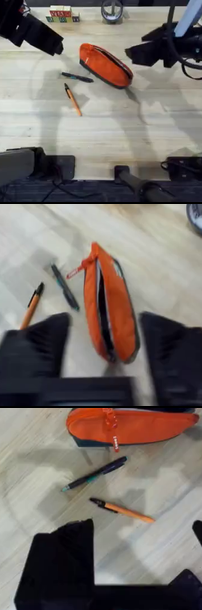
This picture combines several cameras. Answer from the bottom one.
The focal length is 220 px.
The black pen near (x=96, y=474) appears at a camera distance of 42.9 cm.
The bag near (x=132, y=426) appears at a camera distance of 35.9 cm.
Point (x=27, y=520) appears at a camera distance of 42.8 cm.
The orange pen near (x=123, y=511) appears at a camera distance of 44.7 cm.
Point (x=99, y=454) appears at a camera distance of 43.2 cm.
